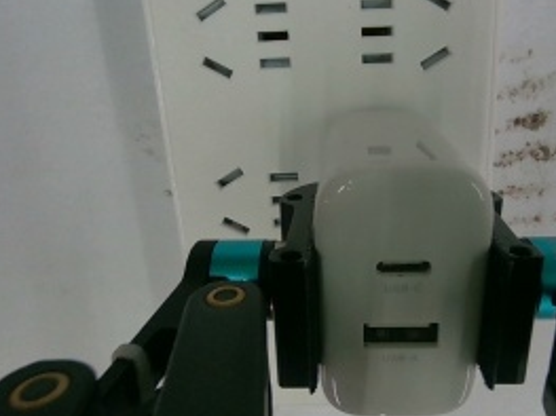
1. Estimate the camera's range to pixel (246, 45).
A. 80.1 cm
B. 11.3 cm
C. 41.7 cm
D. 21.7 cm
B
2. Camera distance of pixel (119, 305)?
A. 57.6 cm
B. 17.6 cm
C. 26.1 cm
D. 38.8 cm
B
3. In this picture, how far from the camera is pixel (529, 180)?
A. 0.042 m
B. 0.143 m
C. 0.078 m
B
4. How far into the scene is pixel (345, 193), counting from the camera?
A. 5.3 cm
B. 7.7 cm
B
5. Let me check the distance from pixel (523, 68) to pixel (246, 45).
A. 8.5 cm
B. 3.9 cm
A
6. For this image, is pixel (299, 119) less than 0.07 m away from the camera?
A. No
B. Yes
A
